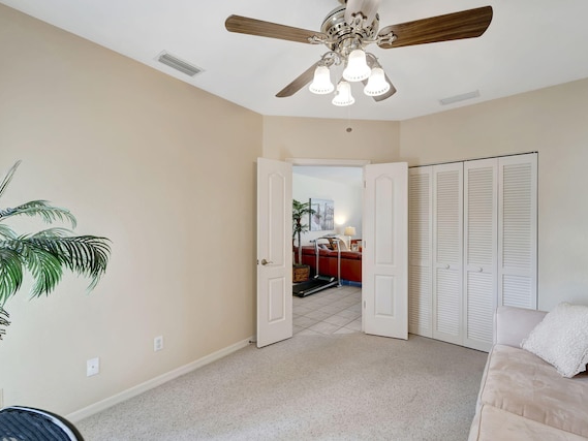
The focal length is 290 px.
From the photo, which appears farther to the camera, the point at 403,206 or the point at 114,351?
the point at 403,206

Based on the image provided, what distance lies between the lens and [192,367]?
103 inches

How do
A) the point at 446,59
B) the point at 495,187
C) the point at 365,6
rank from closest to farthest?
the point at 365,6 → the point at 446,59 → the point at 495,187

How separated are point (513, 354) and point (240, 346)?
237 cm

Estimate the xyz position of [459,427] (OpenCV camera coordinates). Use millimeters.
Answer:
(1067, 1333, 1854)

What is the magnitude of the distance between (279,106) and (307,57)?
97 cm

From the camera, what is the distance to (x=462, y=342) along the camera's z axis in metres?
3.11

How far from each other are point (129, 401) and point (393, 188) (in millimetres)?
3187

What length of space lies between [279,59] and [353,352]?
9.17ft

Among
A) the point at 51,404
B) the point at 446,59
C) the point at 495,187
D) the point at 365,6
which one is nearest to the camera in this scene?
the point at 365,6

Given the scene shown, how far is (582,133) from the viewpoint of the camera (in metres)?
2.51

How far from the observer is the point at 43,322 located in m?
1.81

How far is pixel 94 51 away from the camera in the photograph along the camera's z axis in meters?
2.03

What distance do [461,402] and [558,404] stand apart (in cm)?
87

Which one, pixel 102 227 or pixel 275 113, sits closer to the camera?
pixel 102 227

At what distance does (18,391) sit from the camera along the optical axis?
1.72 meters

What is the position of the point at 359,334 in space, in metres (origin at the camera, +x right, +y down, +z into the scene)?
(0.78, 1.37, 3.45)

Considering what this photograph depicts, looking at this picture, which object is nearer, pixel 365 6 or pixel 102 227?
pixel 365 6

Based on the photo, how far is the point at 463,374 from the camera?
2512 mm

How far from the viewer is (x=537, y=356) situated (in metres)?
1.81

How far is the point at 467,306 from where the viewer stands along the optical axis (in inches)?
122

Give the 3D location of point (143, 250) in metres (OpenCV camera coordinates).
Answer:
(-1.20, 0.24, 2.29)

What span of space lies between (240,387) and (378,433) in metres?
1.09
